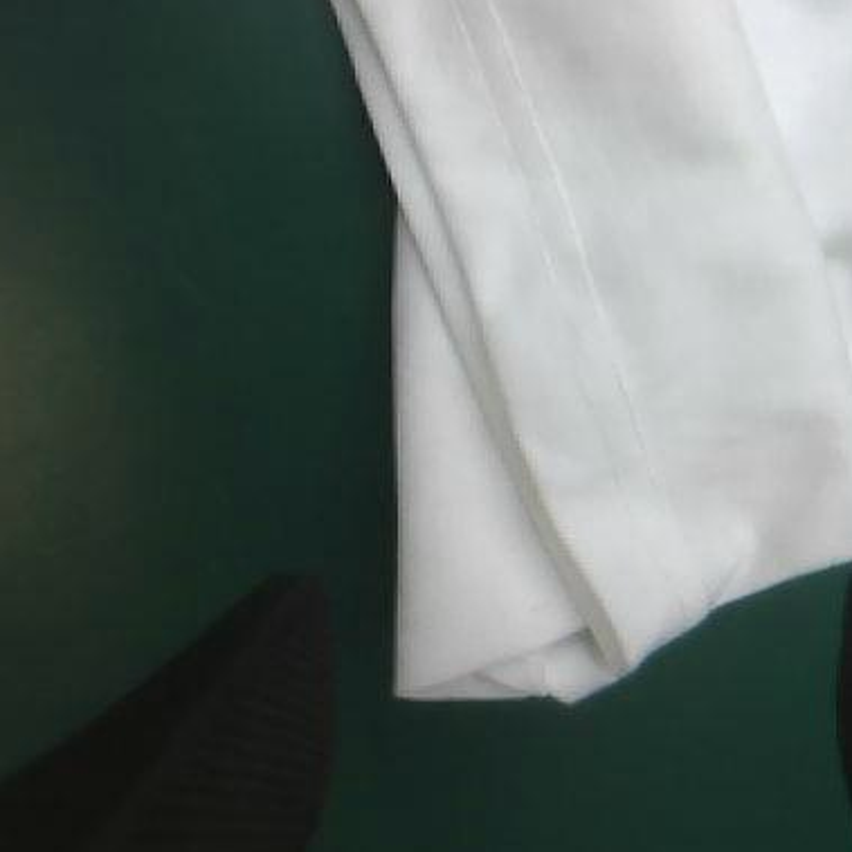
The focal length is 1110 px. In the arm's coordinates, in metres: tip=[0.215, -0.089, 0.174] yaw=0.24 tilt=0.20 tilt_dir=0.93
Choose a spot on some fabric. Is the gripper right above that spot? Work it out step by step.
Fabric: pixel (814, 187)
Where the gripper would land: (521, 435)
Offset right in the picture ≈ 0.057 m
Offset up in the picture ≈ 0.041 m
Picture right, in the arm's axes = (cos(yaw), sin(yaw)) = (cos(0.24), sin(0.24)) = (0.971, 0.238)
Picture up, in the arm's axes = (-sin(yaw), cos(yaw)) = (-0.238, 0.971)
Move = offset right × picture right + offset up × picture up = 0.057 × (0.971, 0.238) + 0.041 × (-0.238, 0.971) = (0.046, 0.053) m
Target = tip + move = (0.215, -0.089) + (0.046, 0.053) = (0.261, -0.036) m
Distance to move = √(0.046² + 0.053²) = 0.070 m
Lined up (within 0.02 m)? 0.070 ≥ 0.02, so no
